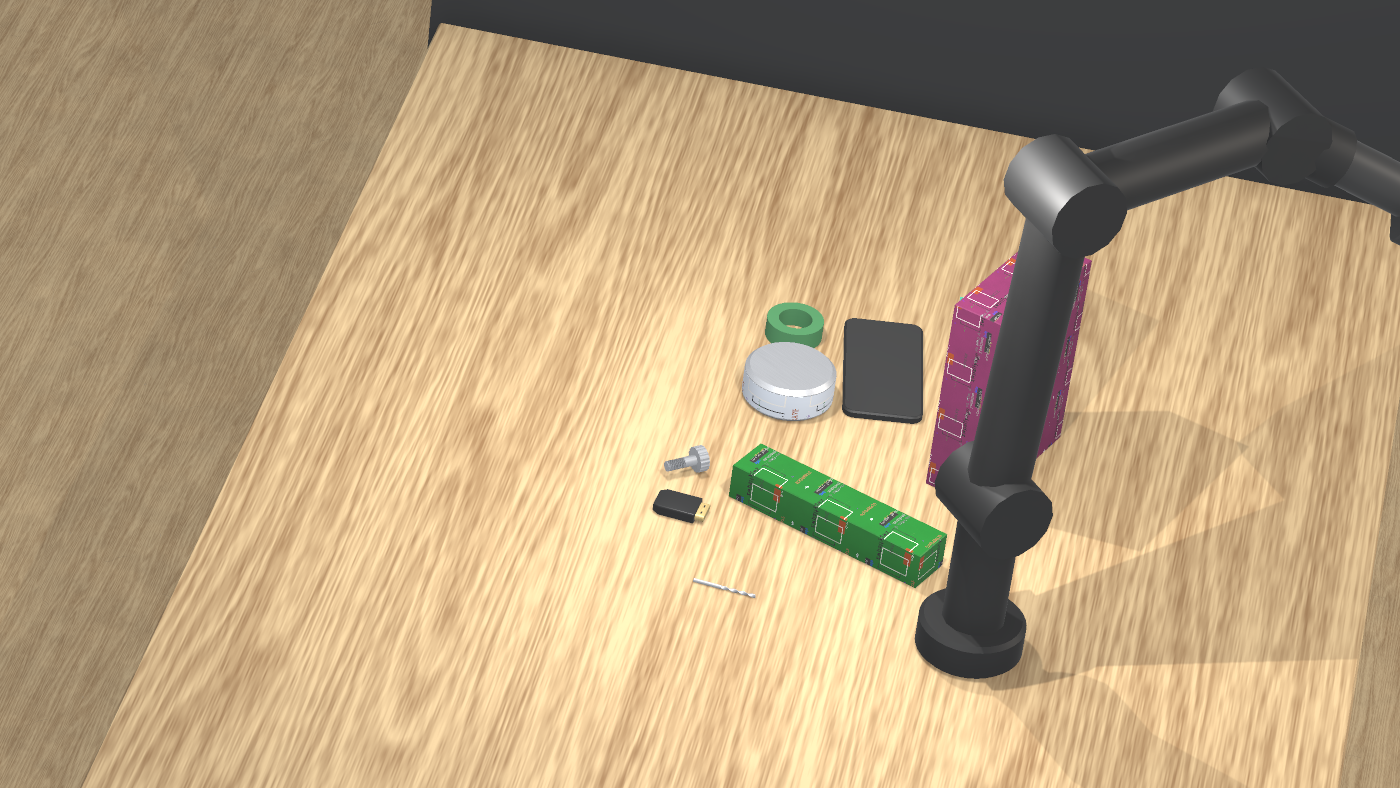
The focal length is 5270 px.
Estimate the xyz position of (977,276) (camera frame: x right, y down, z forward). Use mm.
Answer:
(268, -113, 5079)

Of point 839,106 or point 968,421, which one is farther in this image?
point 839,106

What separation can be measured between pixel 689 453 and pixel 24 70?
80.47 inches

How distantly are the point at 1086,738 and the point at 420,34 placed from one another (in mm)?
2458

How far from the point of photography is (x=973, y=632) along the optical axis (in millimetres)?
4556

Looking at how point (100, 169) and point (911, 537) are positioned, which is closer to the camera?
point (911, 537)

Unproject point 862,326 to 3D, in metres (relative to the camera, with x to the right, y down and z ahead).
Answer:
(0.153, -0.064, 4.973)

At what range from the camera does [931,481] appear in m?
4.787

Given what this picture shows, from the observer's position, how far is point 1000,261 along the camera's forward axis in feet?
16.746

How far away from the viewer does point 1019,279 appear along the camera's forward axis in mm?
4367

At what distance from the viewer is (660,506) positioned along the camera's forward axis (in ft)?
15.433

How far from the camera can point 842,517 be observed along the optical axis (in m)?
4.675

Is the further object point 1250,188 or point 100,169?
point 100,169

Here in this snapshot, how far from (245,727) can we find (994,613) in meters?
0.657

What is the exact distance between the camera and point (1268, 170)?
4507 millimetres

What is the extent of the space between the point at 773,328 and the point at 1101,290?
0.351m

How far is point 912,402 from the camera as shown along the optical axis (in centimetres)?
488.0
